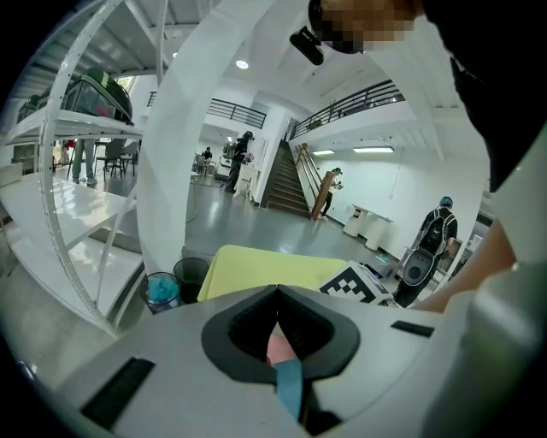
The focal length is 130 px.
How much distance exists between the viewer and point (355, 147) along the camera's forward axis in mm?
2842

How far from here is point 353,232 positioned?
2.934m

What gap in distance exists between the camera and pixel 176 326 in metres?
0.044

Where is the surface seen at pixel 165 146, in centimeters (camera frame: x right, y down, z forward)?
(-52.2, -35.4, 45.6)

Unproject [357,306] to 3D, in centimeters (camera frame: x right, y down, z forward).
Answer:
(5.1, 5.3, 6.3)

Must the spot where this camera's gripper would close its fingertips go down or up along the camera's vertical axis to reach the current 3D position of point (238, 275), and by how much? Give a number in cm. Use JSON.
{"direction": "down", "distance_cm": 9.7}

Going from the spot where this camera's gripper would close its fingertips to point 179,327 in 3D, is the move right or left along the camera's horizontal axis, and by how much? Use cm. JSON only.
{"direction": "left", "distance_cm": 5.5}

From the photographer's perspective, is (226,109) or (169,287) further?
(226,109)

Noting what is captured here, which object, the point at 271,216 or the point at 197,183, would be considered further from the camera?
the point at 197,183

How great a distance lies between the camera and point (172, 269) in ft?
2.217

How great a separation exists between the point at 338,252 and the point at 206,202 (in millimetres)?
2220

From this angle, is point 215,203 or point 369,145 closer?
point 215,203

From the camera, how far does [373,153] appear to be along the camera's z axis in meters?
2.816

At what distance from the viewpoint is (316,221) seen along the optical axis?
3074 millimetres

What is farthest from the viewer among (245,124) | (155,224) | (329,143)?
(245,124)

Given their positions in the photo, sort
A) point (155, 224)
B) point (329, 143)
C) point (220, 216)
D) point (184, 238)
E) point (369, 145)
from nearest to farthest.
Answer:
point (155, 224) < point (184, 238) < point (220, 216) < point (369, 145) < point (329, 143)

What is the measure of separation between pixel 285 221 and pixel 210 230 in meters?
1.389

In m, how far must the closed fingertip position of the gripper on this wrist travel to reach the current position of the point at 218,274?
0.276

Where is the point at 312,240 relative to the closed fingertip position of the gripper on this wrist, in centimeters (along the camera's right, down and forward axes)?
(55.9, 24.9, 180.7)

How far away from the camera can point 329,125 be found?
118.13 inches

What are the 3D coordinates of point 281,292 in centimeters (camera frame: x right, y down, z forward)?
(0.5, 5.7, 9.6)

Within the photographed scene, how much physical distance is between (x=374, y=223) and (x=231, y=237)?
114.94 inches

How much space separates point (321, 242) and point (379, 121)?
2.525 metres

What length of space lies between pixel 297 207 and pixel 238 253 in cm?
292.2

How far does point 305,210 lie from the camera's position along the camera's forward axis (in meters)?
3.339

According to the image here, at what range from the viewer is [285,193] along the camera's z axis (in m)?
3.296

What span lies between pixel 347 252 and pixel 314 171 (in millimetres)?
2560
